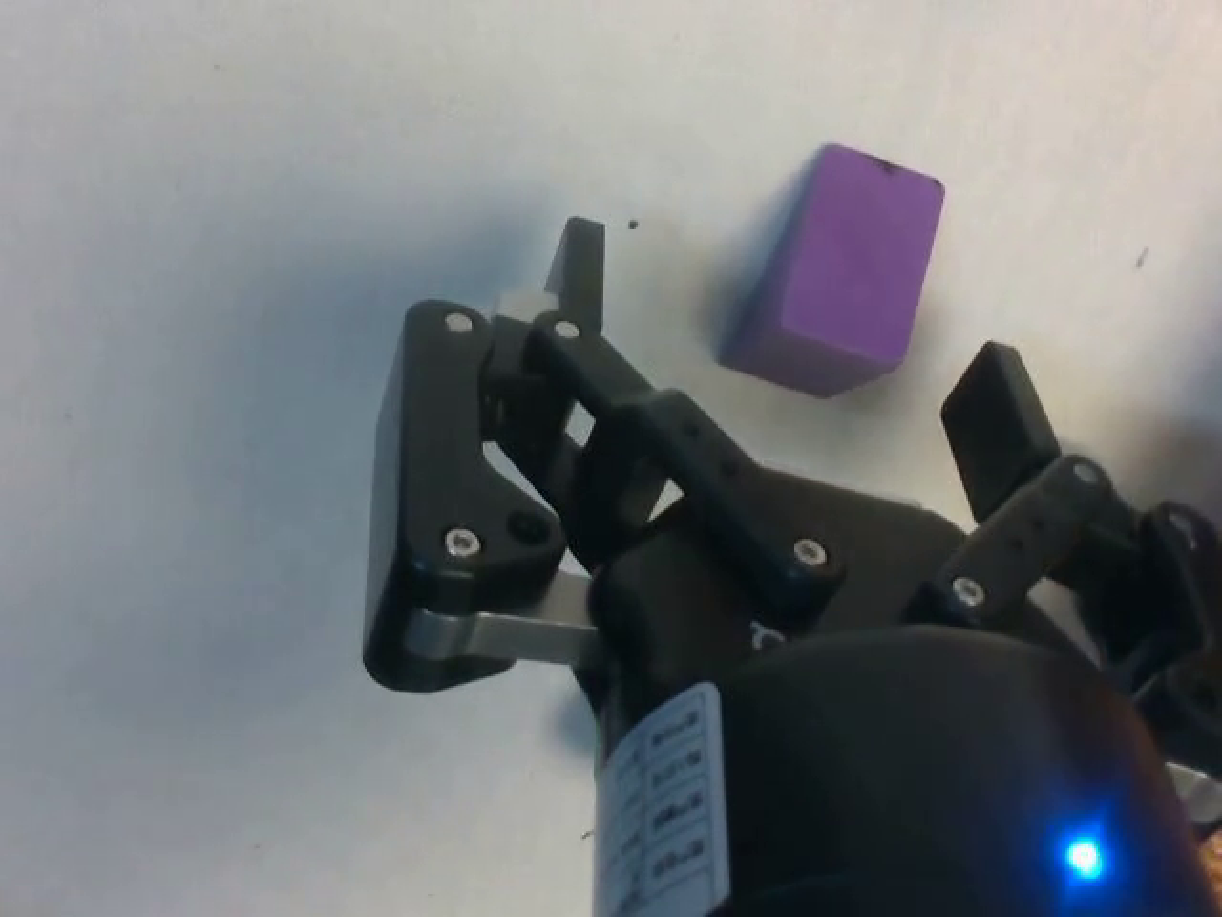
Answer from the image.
For a two-finger grasp, how wide is the block? Use millimeters. Tell me briefly.
The block is roughly 32 millimetres across.
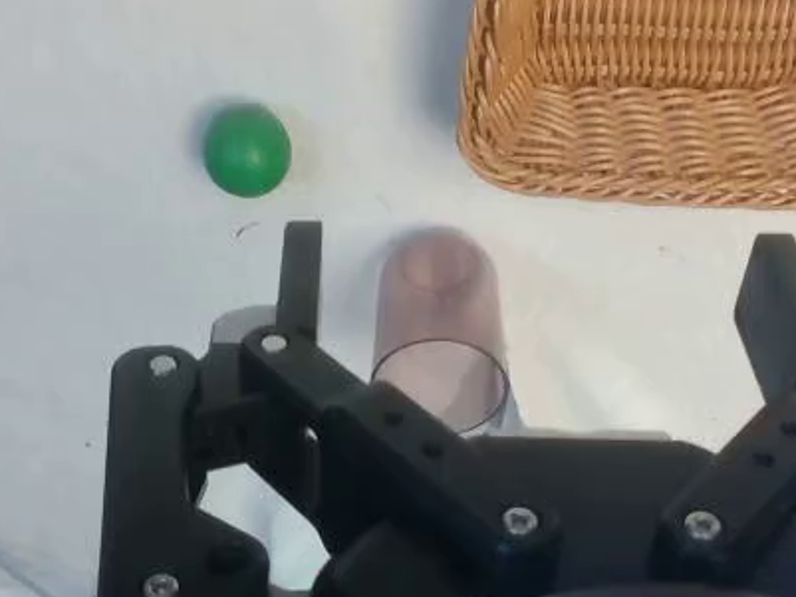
For a two-finger grasp, how wide is the green ball? Use millimeters. Tell me briefly.
The green ball is roughly 42 millimetres across.
